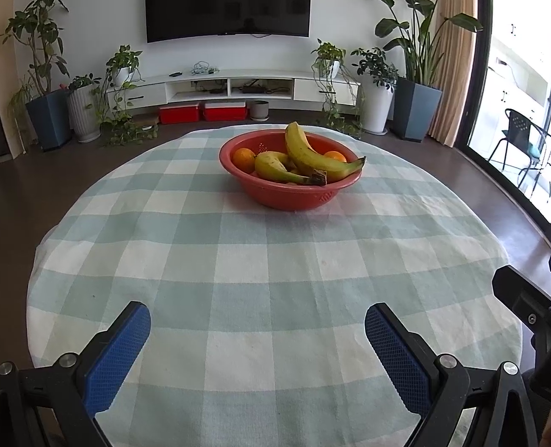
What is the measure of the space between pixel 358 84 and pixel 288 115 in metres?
0.688

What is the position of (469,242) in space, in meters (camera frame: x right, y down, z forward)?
(0.299, 0.026, 0.320)

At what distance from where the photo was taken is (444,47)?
170.0 cm

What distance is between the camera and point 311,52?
1.928 m

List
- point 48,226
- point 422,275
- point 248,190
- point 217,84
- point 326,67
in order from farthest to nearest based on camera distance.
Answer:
point 217,84 > point 326,67 > point 48,226 > point 248,190 > point 422,275

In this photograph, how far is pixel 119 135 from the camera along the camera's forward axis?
1.744 metres

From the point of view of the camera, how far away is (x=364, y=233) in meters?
0.325

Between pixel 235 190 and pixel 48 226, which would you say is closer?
pixel 235 190

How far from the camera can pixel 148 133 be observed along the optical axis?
70.56 inches

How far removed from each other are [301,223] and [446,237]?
0.722 feet

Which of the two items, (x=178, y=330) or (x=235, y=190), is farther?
(x=235, y=190)

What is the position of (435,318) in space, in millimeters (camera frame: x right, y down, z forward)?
(170, 98, 227)

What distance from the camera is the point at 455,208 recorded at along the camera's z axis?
0.395 m

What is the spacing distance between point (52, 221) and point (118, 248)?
1.271 m

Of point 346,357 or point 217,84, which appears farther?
point 217,84

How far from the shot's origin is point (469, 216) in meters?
0.377

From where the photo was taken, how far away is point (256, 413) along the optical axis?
0.157 metres

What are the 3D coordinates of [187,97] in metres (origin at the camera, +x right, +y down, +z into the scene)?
(-0.713, -1.056, 1.913)

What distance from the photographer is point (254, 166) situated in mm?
336

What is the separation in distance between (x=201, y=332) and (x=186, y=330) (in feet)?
0.045

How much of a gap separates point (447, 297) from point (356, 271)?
0.119 metres

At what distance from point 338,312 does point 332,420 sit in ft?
0.340

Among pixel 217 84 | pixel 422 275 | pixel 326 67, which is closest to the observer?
pixel 422 275
